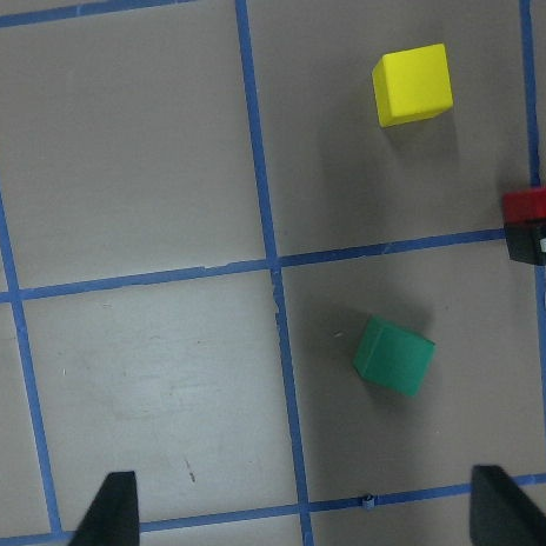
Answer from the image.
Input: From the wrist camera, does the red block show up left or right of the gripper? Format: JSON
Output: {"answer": "right"}
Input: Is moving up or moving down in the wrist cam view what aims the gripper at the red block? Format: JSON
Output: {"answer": "up"}
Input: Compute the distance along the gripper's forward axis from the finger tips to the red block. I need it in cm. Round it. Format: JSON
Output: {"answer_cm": 29}
